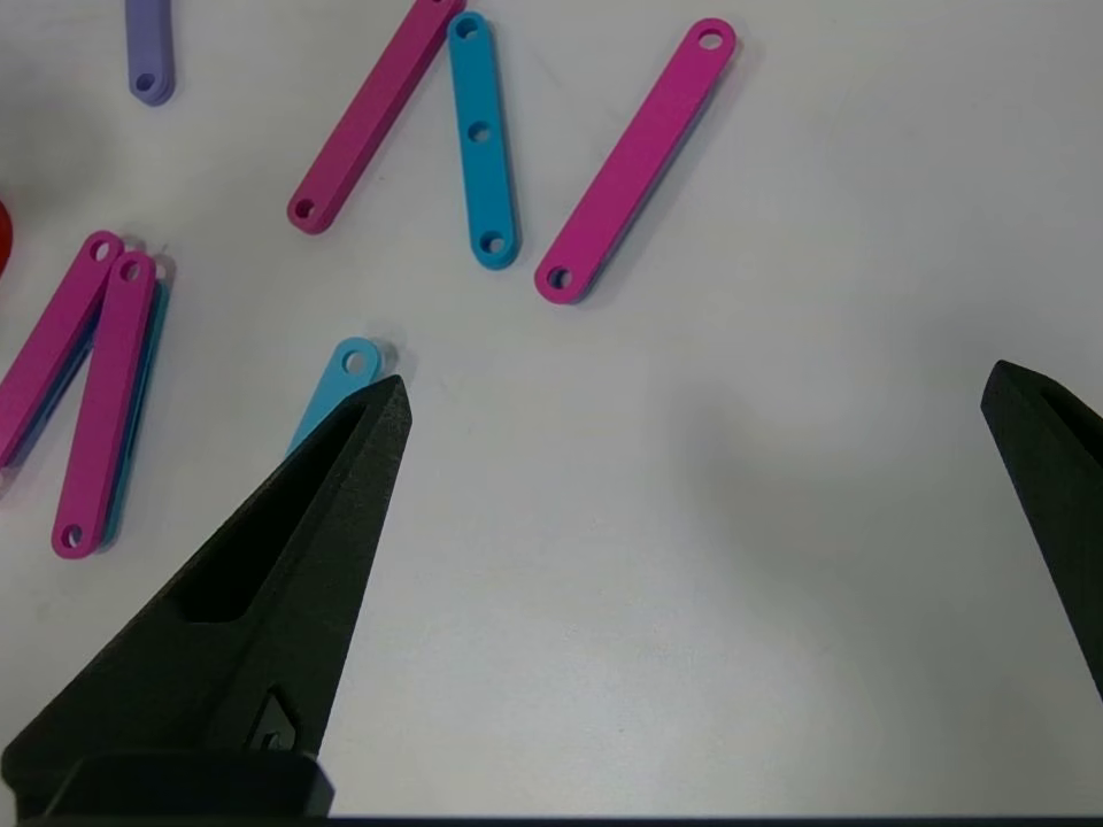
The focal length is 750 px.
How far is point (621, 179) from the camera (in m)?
0.285
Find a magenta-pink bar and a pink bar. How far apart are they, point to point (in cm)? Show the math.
Magenta-pink bar: pixel (106, 409), depth ≈ 30.3 cm
Pink bar: pixel (18, 397), depth ≈ 31.2 cm
Difference in the image plane ≈ 4.4 cm
Depth difference = 31.2 − 30.3 = 0.9 cm
Straight-line distance = √(difference in the image plane² + depth difference²) = √(4.4² + 0.9²) = 4.5 cm
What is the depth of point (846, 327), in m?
0.272
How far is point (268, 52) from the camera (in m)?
0.342
